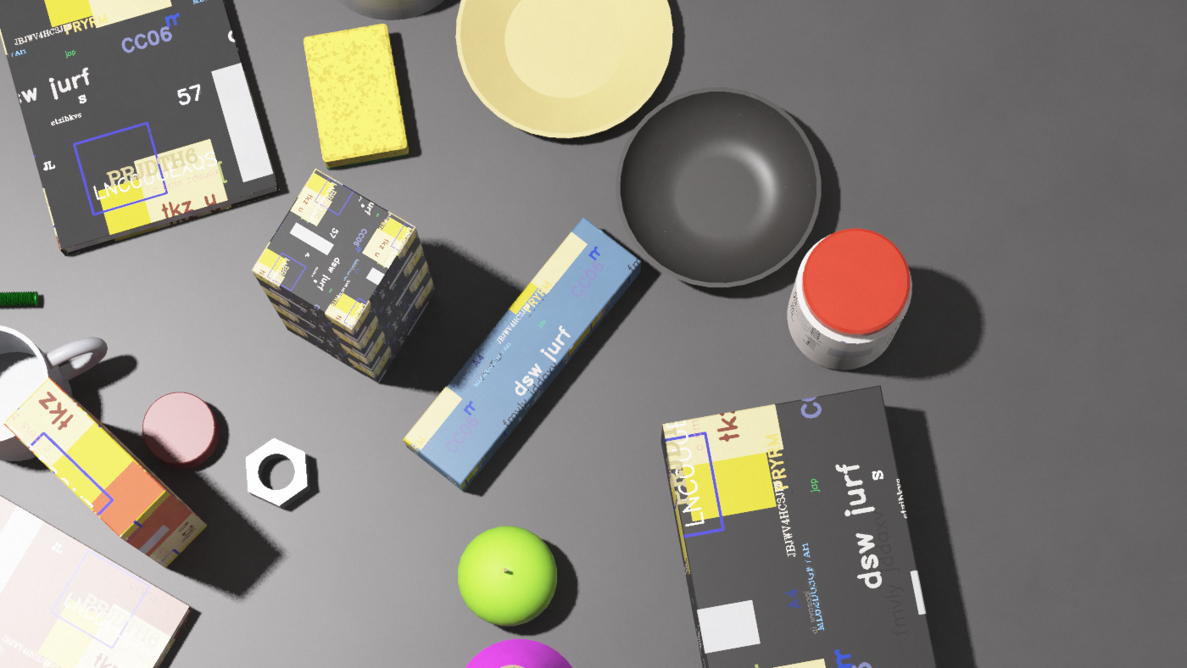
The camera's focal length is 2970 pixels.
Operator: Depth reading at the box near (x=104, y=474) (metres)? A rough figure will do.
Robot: 1.8
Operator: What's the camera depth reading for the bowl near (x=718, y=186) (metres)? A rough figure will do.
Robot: 2.0
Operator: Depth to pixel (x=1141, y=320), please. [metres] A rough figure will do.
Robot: 2.0
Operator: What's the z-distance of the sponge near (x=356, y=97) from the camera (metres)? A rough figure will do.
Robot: 2.0
